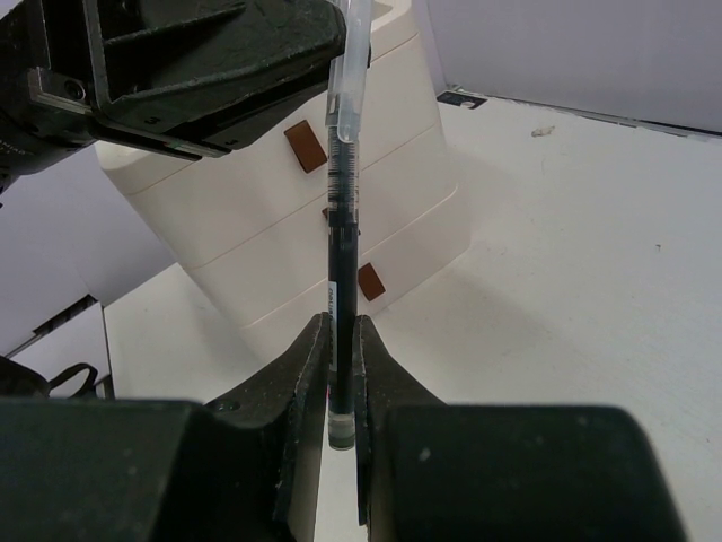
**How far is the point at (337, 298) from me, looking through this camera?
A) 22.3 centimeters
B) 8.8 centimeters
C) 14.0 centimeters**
C) 14.0 centimeters

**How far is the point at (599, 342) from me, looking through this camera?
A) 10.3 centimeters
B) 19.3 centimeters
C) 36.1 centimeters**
C) 36.1 centimeters

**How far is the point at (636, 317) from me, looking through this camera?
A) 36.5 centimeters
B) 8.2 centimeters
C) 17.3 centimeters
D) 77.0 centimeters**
A) 36.5 centimeters

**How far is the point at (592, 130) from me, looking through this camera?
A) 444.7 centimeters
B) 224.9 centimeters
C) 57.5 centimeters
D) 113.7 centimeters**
C) 57.5 centimeters

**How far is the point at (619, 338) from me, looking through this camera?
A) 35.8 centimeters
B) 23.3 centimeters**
A) 35.8 centimeters

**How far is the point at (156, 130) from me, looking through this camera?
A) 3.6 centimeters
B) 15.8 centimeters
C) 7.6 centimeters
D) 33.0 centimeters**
B) 15.8 centimeters

